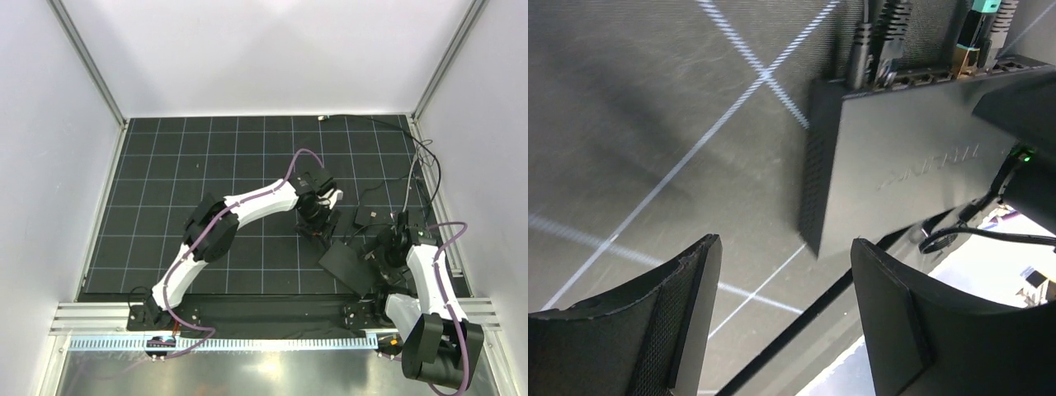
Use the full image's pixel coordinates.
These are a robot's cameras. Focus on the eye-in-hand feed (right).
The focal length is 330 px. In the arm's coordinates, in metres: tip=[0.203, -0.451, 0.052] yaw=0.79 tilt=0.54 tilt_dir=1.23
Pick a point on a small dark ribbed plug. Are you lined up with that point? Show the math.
Small dark ribbed plug: at (891, 37)
Going straight down, the gripper lands at: (755, 198)
Gap right in the image ≈ 0.058 m
Gap up in the image ≈ 0.078 m
Image right, in the arm's axes = (cos(yaw), sin(yaw)) = (cos(0.79), sin(0.79)) = (0.704, 0.710)
Image up, in the arm's axes = (-sin(yaw), cos(yaw)) = (-0.710, 0.704)
Move = gap right · image right + gap up · image up = 0.058 · (0.704, 0.710) + 0.078 · (-0.710, 0.704) = (-0.015, 0.096) m
Target = tip + move = (0.203, -0.451) + (-0.015, 0.096) = (0.188, -0.355) m
Length of the move = √((-0.015)² + 0.096²) = 0.097 m
Lined up (within 0.02 m)? 0.097 ≥ 0.02, so no
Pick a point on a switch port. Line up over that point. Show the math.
Switch port: at (892, 78)
Going straight down, the gripper lands at: (755, 198)
Gap right in the image ≈ 0.063 m
Gap up in the image ≈ 0.060 m
Image right, in the arm's axes = (cos(yaw), sin(yaw)) = (cos(0.79), sin(0.79)) = (0.704, 0.710)
Image up, in the arm's axes = (-sin(yaw), cos(yaw)) = (-0.710, 0.704)
Move = gap right · image right + gap up · image up = 0.063 · (0.704, 0.710) + 0.060 · (-0.710, 0.704) = (0.002, 0.087) m
Target = tip + move = (0.203, -0.451) + (0.002, 0.087) = (0.205, -0.364) m
Length of the move = √(0.002² + 0.087²) = 0.087 m
Lined up to begin with (within 0.02 m)? 0.087 ≥ 0.02, so no
